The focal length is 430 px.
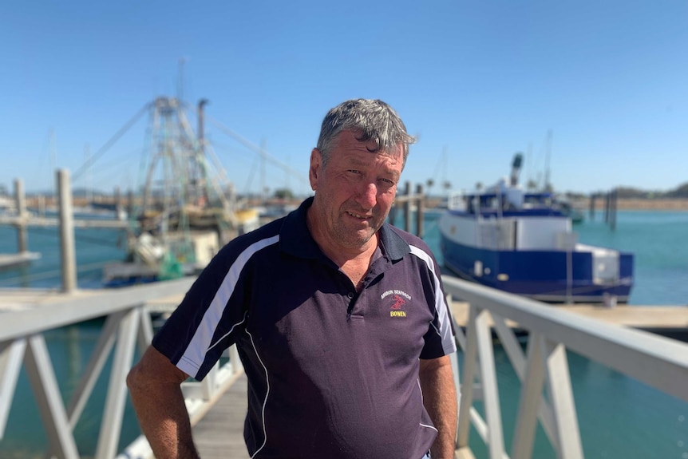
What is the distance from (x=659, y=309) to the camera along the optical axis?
12094 millimetres

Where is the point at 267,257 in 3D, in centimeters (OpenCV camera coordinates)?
(-23, 9, 133)

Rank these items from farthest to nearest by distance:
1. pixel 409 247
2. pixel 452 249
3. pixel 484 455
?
pixel 452 249, pixel 484 455, pixel 409 247

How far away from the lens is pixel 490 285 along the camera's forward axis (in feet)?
48.0

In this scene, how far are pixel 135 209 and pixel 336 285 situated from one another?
27966 mm

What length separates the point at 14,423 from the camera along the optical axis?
8.39m

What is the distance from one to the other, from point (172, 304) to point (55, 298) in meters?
12.5

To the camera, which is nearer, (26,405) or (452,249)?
(26,405)

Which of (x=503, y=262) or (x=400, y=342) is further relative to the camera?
(x=503, y=262)

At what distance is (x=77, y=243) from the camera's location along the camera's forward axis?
160ft

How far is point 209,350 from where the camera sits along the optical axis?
4.12 feet

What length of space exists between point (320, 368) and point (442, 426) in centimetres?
66

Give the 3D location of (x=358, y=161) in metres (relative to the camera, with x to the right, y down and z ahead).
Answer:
(0.05, -0.21, 1.31)

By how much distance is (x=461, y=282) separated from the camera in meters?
2.96

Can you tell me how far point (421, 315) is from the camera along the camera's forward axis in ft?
4.71

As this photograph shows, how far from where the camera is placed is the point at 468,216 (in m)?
18.5

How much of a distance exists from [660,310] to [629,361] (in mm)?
13373

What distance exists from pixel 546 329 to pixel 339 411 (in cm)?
95

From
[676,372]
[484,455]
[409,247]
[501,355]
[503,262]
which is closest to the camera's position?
[676,372]

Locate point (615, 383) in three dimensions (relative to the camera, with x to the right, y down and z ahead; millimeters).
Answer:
(6140, 3480, 9734)

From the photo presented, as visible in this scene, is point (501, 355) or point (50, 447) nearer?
point (50, 447)

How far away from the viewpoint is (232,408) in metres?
3.26

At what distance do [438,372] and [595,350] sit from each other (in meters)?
0.54
